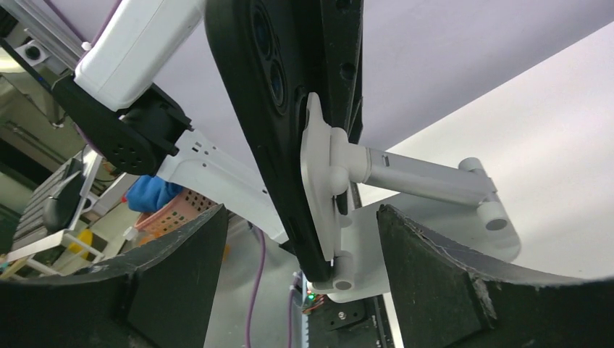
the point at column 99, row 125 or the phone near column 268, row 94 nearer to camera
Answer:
The phone near column 268, row 94, it seems.
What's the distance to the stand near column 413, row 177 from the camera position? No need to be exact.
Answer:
Roughly 151mm.
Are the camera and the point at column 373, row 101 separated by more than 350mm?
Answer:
Yes
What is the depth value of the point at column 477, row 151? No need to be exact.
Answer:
The camera is 528mm from the point at column 477, row 151.
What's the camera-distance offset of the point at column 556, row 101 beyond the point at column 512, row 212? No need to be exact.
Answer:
Close to 77mm.
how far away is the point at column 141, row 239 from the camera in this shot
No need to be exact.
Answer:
779mm.
